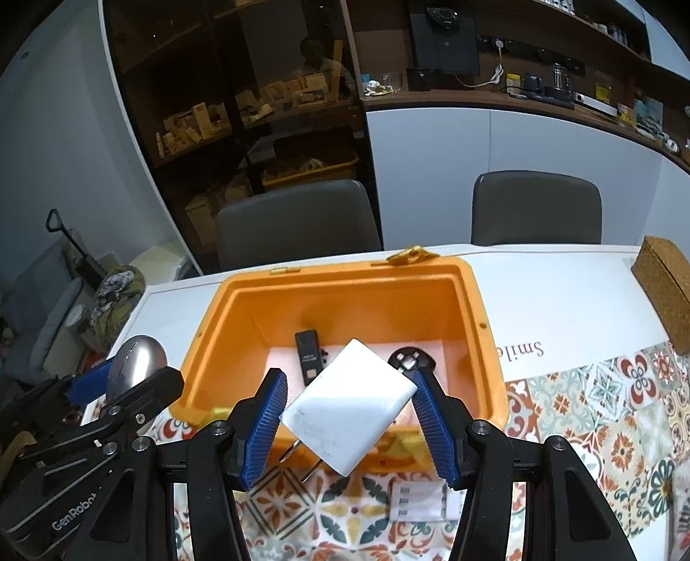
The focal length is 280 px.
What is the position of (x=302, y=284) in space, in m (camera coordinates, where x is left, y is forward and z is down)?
(0.048, 0.318, 0.004)

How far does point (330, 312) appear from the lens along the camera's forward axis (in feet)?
1.116

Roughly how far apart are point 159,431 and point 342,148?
1.158 meters

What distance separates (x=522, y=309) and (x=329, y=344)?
316 mm

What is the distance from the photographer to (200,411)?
20.0 cm

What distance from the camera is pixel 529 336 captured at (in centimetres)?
34.8

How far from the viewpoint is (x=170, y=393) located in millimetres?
115

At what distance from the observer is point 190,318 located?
20.22 inches

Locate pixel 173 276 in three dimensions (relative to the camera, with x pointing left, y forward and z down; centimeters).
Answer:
(81.1, 114.2, -3.2)

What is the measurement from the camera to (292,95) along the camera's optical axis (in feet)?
2.780

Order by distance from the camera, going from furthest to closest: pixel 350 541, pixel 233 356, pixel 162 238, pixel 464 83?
pixel 162 238 > pixel 464 83 > pixel 233 356 > pixel 350 541

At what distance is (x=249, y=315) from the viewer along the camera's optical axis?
356mm

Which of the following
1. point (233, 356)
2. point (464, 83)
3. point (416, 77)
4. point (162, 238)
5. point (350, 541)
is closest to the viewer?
point (350, 541)

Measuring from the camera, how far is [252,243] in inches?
24.72

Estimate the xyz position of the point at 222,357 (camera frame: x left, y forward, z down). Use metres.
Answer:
(0.140, 0.288, 0.085)

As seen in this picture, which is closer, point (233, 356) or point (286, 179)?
point (233, 356)

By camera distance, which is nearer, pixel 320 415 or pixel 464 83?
pixel 320 415

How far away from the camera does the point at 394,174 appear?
2.722 ft

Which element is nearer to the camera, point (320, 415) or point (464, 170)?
point (320, 415)

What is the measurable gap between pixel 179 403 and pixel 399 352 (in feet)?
0.849

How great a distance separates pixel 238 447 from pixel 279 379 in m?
0.040

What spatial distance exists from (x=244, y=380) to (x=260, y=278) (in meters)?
0.132

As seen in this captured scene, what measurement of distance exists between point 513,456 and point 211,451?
0.091 meters
